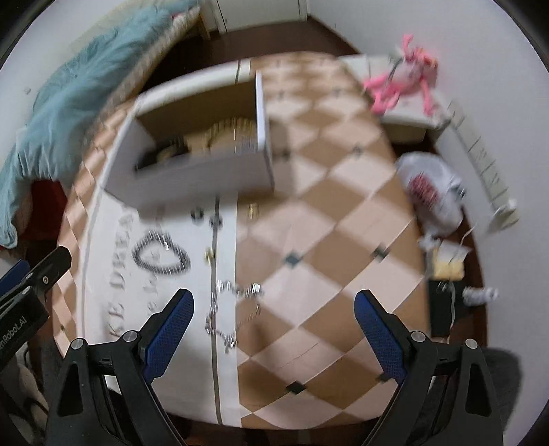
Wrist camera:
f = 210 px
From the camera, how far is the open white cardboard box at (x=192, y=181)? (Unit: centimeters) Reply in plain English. Approximately 18.9 centimeters.
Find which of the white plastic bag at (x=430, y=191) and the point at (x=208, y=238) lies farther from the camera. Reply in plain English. The more distant is the white plastic bag at (x=430, y=191).
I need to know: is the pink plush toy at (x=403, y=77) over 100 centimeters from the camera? no
